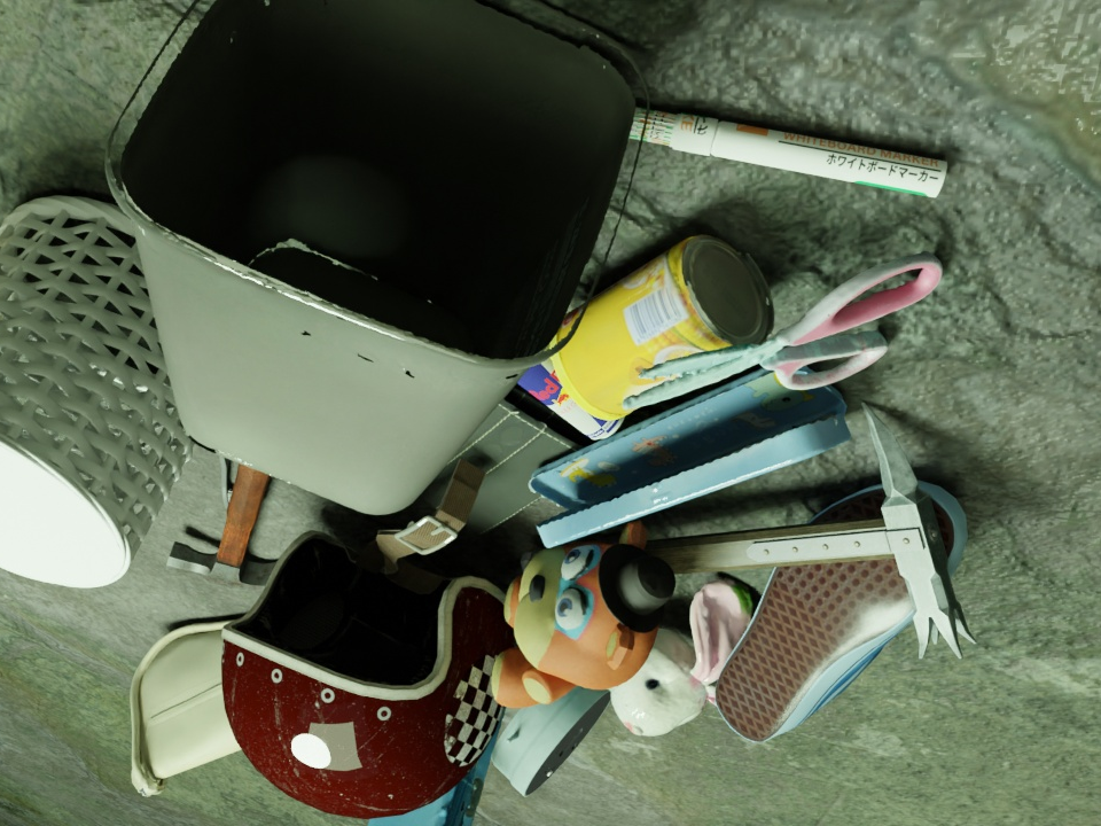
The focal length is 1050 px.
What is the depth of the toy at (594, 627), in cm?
70.7
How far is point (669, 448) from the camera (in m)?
0.617
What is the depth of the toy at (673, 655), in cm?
82.4
